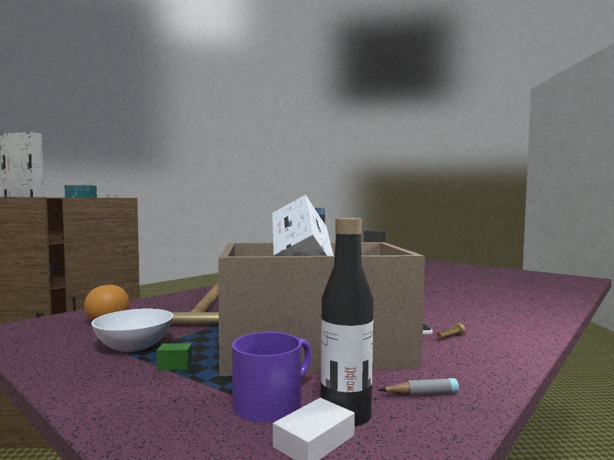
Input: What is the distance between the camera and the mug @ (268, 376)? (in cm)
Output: Approx. 46.0 centimetres.
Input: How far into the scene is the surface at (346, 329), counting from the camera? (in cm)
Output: Approx. 44.9 centimetres.
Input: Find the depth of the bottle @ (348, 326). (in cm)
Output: Approx. 44.8 centimetres.
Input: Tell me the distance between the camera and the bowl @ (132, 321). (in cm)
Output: Approx. 74.9 centimetres.
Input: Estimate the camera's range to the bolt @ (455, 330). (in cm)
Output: Approx. 75.6 centimetres.
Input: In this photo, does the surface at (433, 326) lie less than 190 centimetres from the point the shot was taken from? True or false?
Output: True.
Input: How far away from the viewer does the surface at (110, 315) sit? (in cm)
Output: Approx. 72.7 centimetres.
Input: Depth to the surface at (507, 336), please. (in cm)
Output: Approx. 76.4 centimetres.
